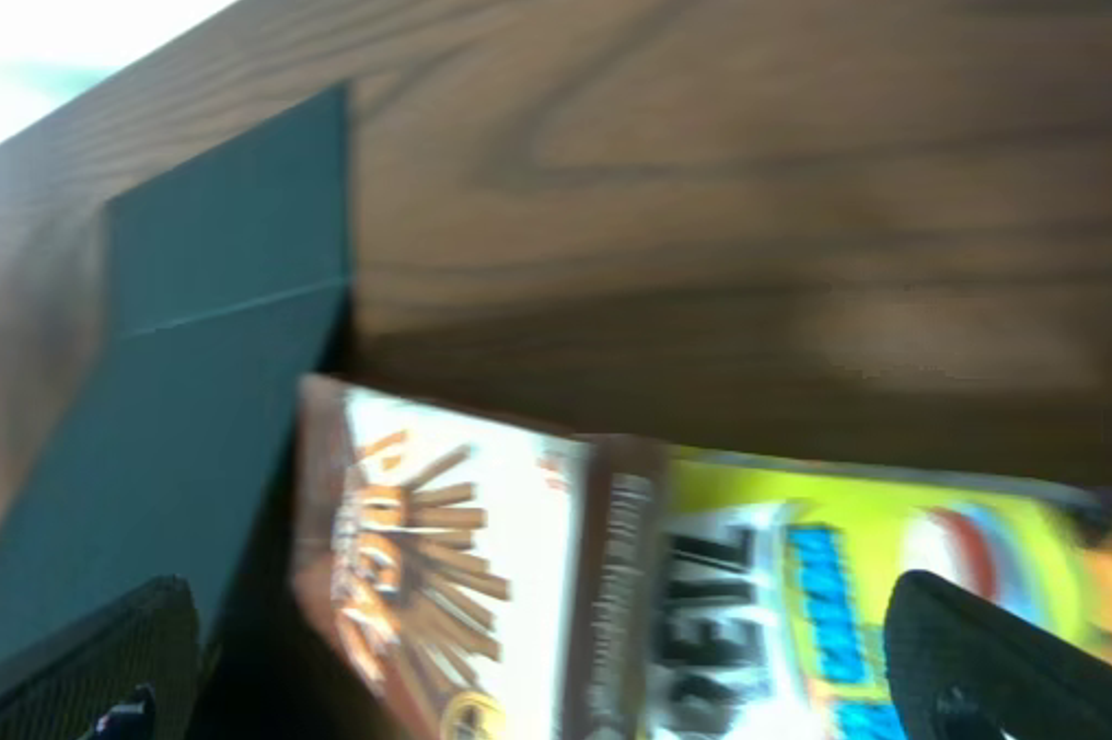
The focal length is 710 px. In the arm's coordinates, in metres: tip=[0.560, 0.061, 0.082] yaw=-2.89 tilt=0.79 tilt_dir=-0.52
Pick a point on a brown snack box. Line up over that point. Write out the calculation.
Brown snack box: pixel (480, 528)
Going straight down, the gripper lands at: (710, 565)
Gap right in the picture ≈ -0.044 m
Gap up in the picture ≈ 0.005 m
Picture right, in the arm's axes = (cos(yaw), sin(yaw)) = (cos(-2.89), sin(-2.89)) = (-0.969, -0.249)
Picture up, in the arm's axes = (-sin(yaw), cos(yaw)) = (0.249, -0.969)
Move = gap right × picture right + gap up × picture up = -0.044 × (-0.969, -0.249) + 0.005 × (0.249, -0.969) = (0.044, 0.006) m
Target = tip + move = (0.560, 0.061) + (0.044, 0.006) = (0.604, 0.067) m
Distance to move = √(0.044² + 0.006²) = 0.044 m
Lined up to begin with (within 0.02 m)? 0.044 ≥ 0.02, so no
